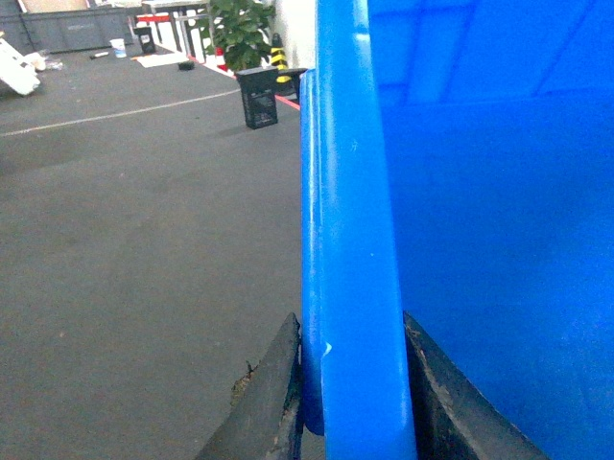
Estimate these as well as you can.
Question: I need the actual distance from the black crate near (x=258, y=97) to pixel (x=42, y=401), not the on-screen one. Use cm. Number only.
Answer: 80.5

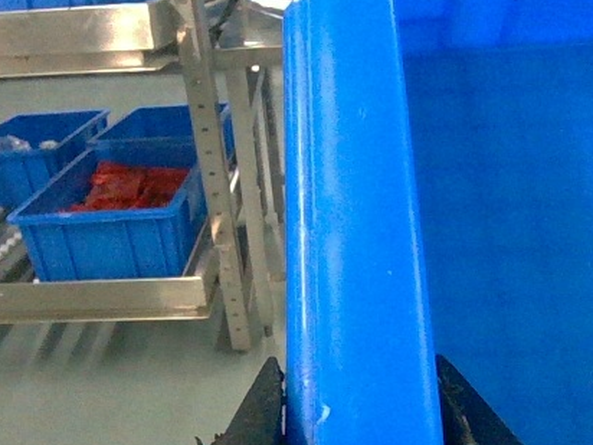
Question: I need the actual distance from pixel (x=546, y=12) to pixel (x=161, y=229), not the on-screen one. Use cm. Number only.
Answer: 101.7

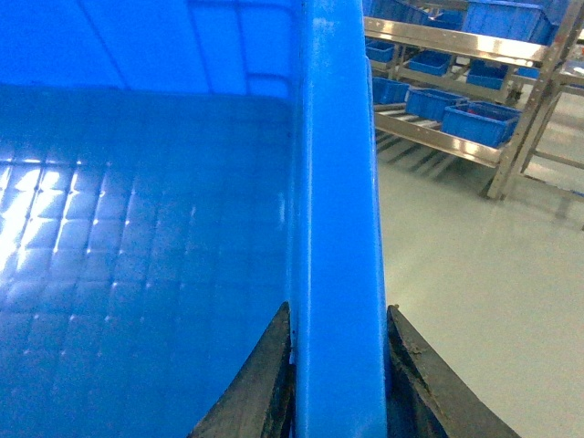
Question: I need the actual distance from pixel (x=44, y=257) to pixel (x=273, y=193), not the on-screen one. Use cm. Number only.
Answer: 14.9

